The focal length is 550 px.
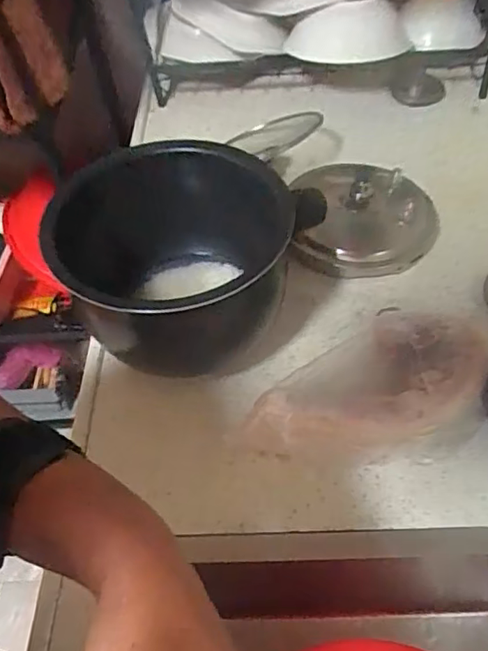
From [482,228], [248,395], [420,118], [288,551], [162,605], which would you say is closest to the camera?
[162,605]

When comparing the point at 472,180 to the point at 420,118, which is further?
the point at 420,118

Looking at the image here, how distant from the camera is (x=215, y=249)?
66.7 cm

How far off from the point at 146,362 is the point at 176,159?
0.22m

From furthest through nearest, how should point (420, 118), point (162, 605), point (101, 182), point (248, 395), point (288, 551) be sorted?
point (420, 118)
point (101, 182)
point (248, 395)
point (288, 551)
point (162, 605)

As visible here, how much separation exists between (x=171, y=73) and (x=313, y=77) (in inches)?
9.11

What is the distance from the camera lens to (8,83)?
72.8 cm

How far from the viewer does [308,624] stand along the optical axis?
2.030 ft

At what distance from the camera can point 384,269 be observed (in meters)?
0.68

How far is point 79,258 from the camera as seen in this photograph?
0.72 meters

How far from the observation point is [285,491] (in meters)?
0.50

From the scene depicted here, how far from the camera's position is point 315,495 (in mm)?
495

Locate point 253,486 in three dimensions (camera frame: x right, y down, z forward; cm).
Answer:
(0.9, 15.6, 51.1)

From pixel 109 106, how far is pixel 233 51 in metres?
0.21

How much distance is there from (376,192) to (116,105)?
0.47 metres

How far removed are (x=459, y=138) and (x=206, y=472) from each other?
2.326ft

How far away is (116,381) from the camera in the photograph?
604 mm

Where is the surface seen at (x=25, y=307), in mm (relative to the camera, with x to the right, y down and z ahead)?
(-458, -29, 1205)

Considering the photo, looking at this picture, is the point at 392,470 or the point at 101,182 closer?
the point at 392,470

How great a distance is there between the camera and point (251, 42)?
91.7cm

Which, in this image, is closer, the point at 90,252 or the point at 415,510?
the point at 415,510

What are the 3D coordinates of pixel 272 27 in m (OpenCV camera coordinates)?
(0.048, -0.448, 0.924)

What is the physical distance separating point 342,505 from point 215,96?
0.76 meters
